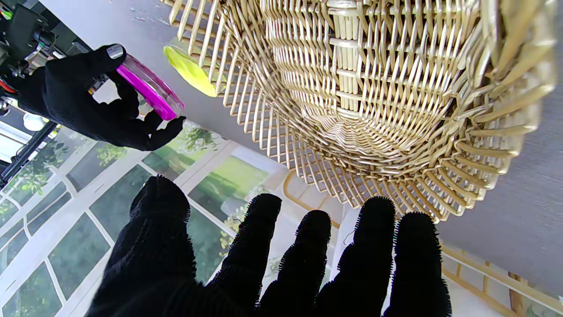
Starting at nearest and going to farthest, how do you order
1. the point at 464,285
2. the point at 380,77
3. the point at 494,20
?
1. the point at 494,20
2. the point at 380,77
3. the point at 464,285

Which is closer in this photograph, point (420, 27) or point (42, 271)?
point (420, 27)

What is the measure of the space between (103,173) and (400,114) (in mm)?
883

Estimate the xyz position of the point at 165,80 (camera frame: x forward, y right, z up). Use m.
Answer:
(0.623, -0.286, 0.228)

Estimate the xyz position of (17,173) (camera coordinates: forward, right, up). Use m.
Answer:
(0.893, -0.977, -0.020)

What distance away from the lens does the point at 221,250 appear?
1.800 feet

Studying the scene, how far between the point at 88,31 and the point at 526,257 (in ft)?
3.377

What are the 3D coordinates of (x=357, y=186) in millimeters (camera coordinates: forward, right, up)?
(291, 100, -22)

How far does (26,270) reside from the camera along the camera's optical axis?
66.1 cm

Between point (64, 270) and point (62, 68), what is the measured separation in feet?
2.108

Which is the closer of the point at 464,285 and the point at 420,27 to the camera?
the point at 420,27

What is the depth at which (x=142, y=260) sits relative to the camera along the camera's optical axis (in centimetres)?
6.0

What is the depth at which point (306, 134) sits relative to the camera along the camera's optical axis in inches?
12.17

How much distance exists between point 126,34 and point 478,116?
618 millimetres

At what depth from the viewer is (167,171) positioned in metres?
0.719

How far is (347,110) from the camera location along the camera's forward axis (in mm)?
235

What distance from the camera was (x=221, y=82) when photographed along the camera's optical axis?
0.749ft

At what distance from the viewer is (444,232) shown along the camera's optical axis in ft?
1.267

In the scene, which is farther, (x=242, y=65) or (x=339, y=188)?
(x=339, y=188)

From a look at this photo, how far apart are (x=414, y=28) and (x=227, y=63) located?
15.0 cm

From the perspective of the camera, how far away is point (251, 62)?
0.227 metres

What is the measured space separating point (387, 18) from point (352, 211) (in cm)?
42.5

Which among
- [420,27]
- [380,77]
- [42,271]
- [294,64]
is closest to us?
[420,27]
